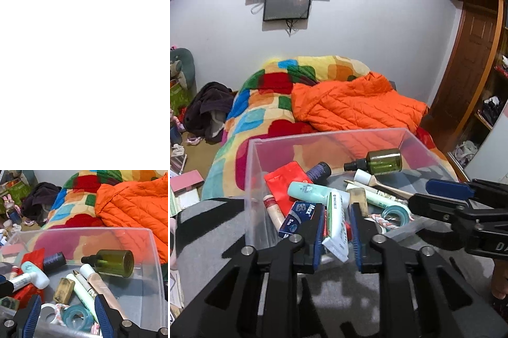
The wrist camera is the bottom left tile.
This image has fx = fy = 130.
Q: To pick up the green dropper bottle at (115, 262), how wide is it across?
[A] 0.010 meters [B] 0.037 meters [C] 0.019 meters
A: B
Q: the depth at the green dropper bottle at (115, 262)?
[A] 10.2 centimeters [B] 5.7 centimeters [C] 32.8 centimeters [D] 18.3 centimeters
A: D
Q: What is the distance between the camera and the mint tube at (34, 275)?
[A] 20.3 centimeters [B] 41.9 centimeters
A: A
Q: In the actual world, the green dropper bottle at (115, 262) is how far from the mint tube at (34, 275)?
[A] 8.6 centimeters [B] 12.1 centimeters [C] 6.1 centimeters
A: B
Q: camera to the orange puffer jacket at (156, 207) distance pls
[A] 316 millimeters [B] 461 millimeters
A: A
